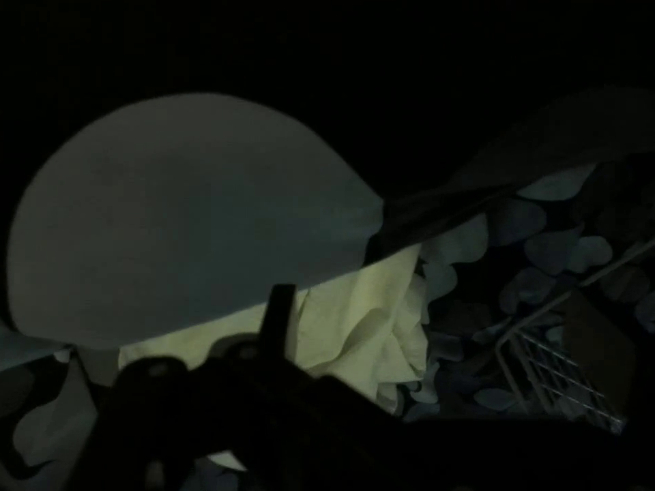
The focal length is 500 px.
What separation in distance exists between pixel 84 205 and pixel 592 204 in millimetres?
318

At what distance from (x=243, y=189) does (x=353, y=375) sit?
17.2 cm

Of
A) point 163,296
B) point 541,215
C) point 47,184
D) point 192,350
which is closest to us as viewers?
point 47,184

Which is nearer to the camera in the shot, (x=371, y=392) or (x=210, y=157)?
(x=210, y=157)

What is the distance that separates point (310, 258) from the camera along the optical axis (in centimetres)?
16.7

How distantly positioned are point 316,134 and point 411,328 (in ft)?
0.630

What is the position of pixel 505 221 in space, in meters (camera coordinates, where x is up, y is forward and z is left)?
(0.015, 0.327, -0.117)

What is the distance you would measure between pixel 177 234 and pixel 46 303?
3.7 cm

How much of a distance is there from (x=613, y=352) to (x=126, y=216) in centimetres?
13.2

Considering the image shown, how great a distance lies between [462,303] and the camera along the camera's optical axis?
37.5 centimetres

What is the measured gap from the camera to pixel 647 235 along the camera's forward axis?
0.370 metres

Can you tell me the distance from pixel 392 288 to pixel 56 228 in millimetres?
177

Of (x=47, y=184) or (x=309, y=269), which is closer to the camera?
(x=47, y=184)

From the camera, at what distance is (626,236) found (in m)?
0.368

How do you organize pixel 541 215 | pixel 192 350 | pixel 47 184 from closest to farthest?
1. pixel 47 184
2. pixel 192 350
3. pixel 541 215

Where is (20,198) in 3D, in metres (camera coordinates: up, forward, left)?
(0.011, 0.119, 0.072)

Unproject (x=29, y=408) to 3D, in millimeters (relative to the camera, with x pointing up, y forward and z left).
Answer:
(-101, 310, 183)

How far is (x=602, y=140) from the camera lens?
151 millimetres

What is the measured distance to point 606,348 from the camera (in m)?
0.135

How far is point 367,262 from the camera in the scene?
0.648ft

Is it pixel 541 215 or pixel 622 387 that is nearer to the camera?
pixel 622 387

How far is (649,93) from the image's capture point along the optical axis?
144 mm

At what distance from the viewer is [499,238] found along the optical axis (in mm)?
338
